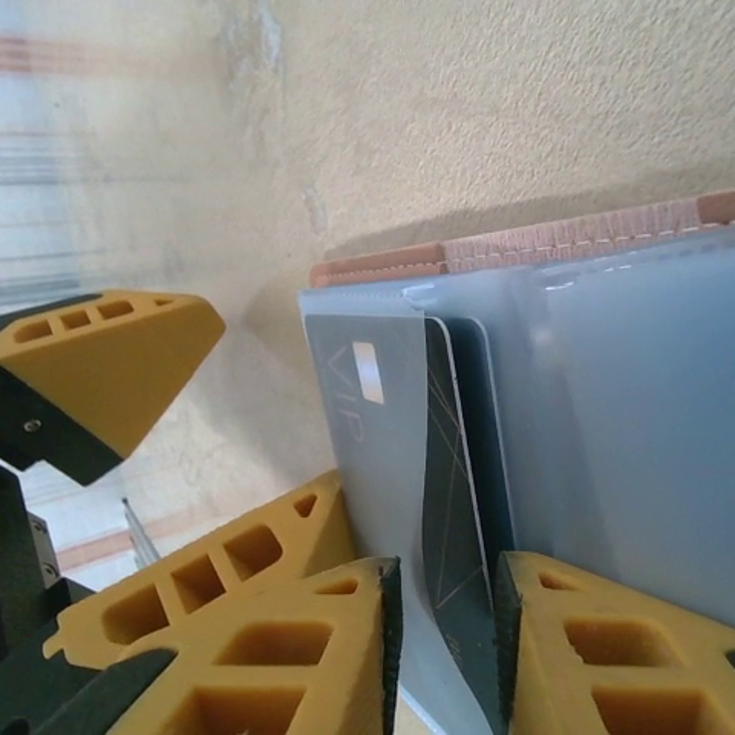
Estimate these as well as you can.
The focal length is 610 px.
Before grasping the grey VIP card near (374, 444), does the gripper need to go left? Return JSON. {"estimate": true}
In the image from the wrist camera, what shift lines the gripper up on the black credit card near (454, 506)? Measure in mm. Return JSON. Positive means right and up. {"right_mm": 0, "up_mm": 8}
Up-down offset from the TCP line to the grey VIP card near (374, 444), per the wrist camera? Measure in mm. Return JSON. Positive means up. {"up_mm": 5}
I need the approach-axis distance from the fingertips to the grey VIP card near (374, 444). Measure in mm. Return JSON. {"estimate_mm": 29}
